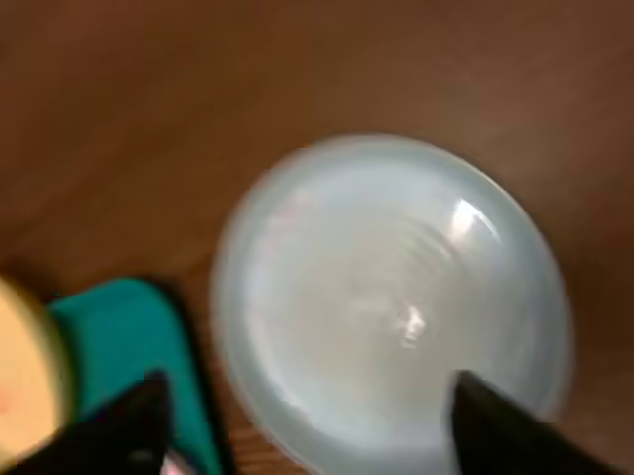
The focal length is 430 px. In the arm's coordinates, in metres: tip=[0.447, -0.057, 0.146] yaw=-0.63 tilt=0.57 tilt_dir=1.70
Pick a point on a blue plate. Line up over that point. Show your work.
Blue plate: pixel (392, 297)
Where the gripper would land: (422, 293)
Offset right in the picture ~ -0.016 m
Offset up in the picture ~ -0.003 m
Picture right, in the arm's axes = (cos(yaw), sin(yaw)) = (cos(-0.63), sin(-0.63)) = (0.808, -0.589)
Picture up, in the arm's axes = (-sin(yaw), cos(yaw)) = (0.589, 0.808)
Move = offset right * picture right + offset up * picture up = -0.016 * (0.808, -0.589) + (-0.003) * (0.589, 0.808) = (-0.015, 0.007) m
Goal = tip + move = (0.447, -0.057) + (-0.015, 0.007) = (0.432, -0.050) m
Distance to move = sqrt((-0.015)**2 + 0.007**2) = 0.017 m
Lined up before moving (within 0.02 m)? 0.017 < 0.02, so yes
